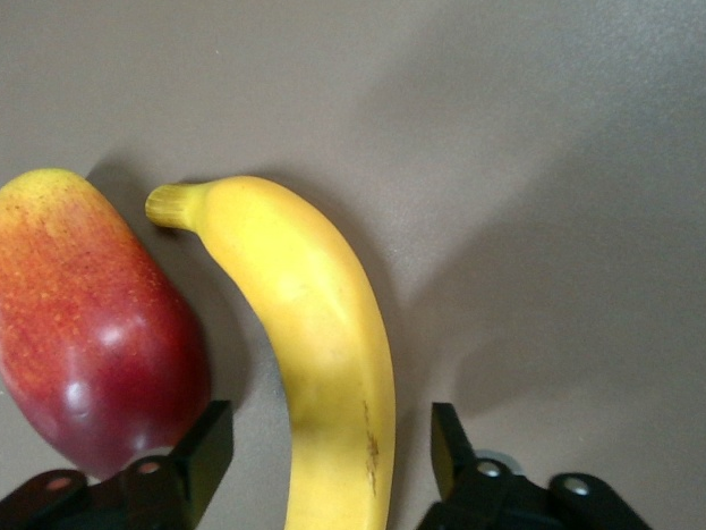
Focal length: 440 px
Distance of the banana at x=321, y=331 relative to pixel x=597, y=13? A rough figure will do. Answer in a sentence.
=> The banana at x=321, y=331 lies at a distance from pixel x=597, y=13 of about 134mm.
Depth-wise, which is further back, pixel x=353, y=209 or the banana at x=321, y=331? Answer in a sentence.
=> Of pixel x=353, y=209 and the banana at x=321, y=331, the more distant from the viewpoint is pixel x=353, y=209.
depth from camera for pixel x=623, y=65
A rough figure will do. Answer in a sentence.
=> Seen from the camera, pixel x=623, y=65 lies at a depth of 139mm.
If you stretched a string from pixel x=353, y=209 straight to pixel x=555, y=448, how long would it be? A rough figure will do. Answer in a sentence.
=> Taking depth into account, pixel x=353, y=209 and pixel x=555, y=448 are 115mm apart.
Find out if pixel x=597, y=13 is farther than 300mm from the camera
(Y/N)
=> N
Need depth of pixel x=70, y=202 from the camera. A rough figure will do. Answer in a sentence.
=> The depth of pixel x=70, y=202 is 156mm.
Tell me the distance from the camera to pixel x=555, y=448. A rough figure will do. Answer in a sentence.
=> Looking through the camera, pixel x=555, y=448 is about 158mm away.
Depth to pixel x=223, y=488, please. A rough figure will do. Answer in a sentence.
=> The camera depth at pixel x=223, y=488 is 196mm.
